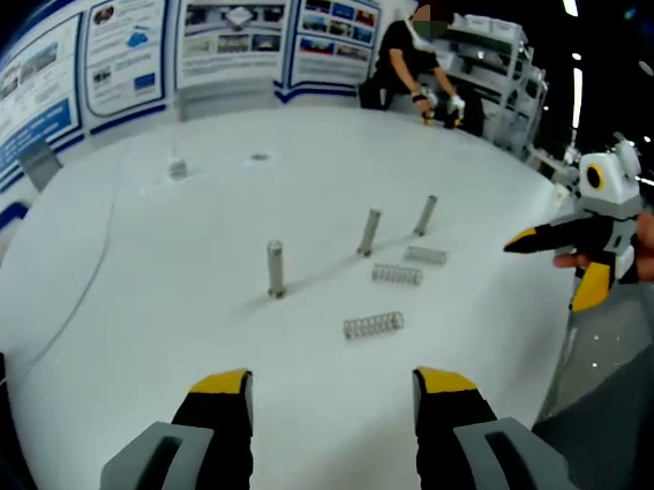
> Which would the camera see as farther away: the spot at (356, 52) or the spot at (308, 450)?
I'd go with the spot at (356, 52).
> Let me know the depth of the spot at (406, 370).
About 0.175 m.
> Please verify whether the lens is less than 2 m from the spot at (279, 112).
Yep.
